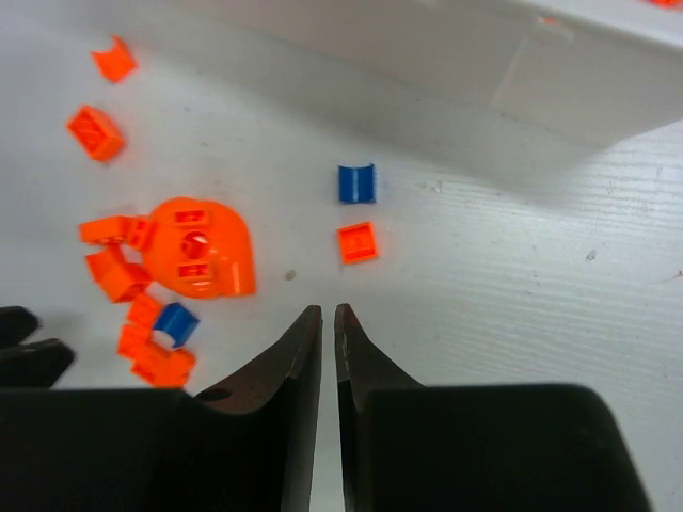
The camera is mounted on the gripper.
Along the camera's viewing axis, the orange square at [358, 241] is 188 millimetres out.
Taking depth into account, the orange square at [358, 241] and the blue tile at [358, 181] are 26 millimetres apart.
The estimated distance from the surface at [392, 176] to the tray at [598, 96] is 86 millimetres.
